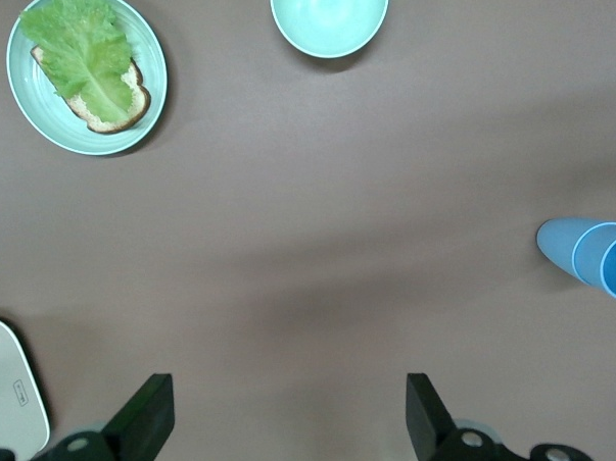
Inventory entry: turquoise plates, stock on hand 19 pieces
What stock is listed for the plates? 19 pieces
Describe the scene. A plain grey-brown surface holds a light turquoise plate with lettuce on bread at the upper left and a matching round dish at the top edge. Blue cups nested together lie on their side at the right, and a white rounded object is partly in view at the lower left. Two black gripper fingers reach in from the bottom.
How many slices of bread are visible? There is one slice of bread visible.
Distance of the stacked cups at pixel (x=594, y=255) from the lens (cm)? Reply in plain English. The depth is 41.6 cm.
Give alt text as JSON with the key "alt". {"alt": "Lettuce on bread on a turquoise plate, a turquoise dish and nested blue cups on a grey-brown surface, with black gripper fingers below"}
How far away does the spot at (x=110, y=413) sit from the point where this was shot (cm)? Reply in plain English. The depth is 62.0 cm.
